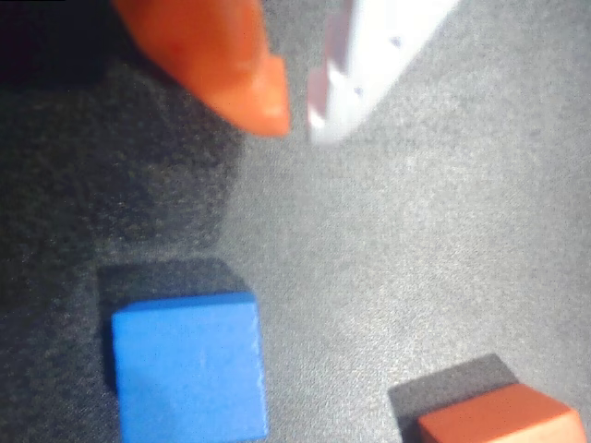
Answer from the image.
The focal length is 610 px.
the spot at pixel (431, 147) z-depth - 3.7 inches
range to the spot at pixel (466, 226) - 3.6 inches
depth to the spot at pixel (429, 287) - 3.6 inches
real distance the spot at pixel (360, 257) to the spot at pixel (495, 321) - 0.9 inches
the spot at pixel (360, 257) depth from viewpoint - 3.6 inches
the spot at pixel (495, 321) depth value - 3.6 inches
